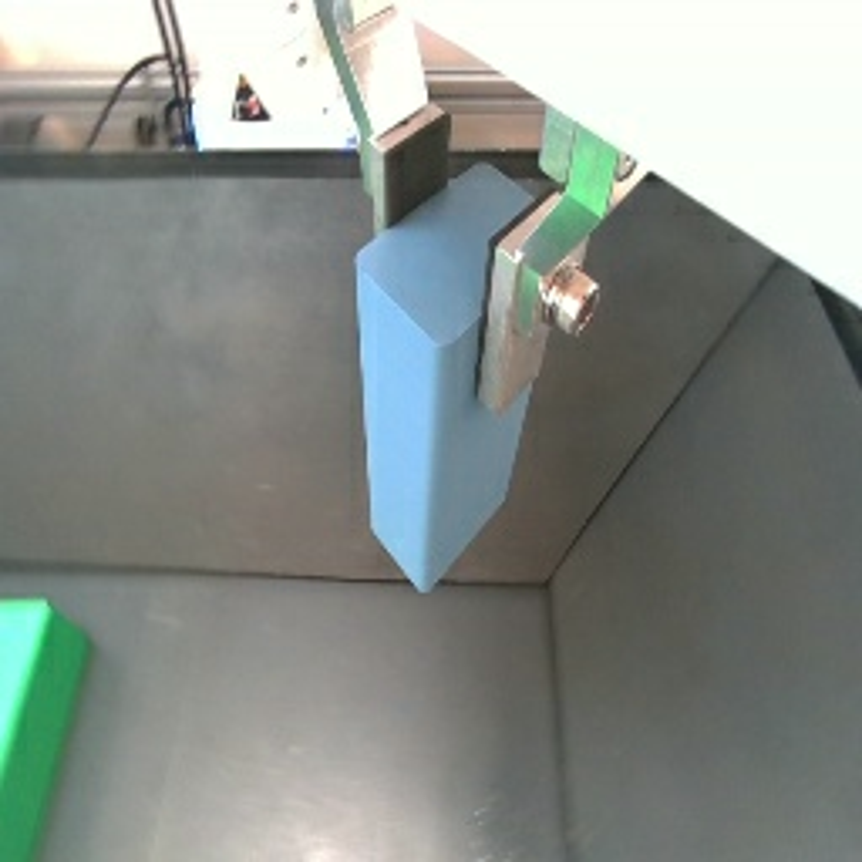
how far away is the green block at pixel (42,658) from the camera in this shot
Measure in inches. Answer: Roughly 12.8 in
